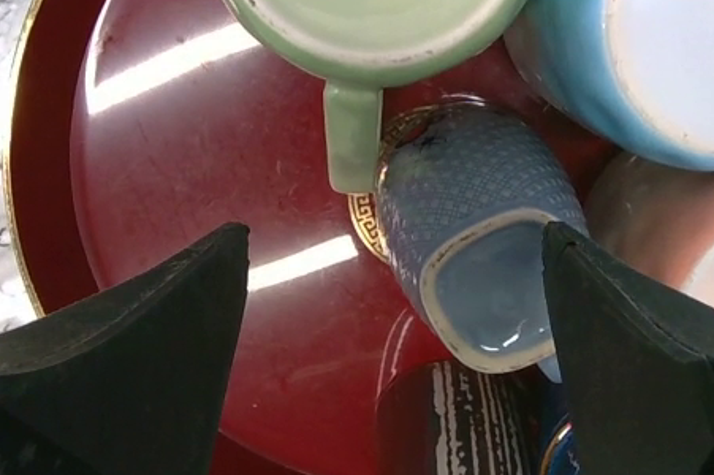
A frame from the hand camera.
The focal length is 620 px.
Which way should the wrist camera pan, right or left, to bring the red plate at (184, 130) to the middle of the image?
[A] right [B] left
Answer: [B] left
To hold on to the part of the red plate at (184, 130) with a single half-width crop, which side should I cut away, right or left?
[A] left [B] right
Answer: [B] right
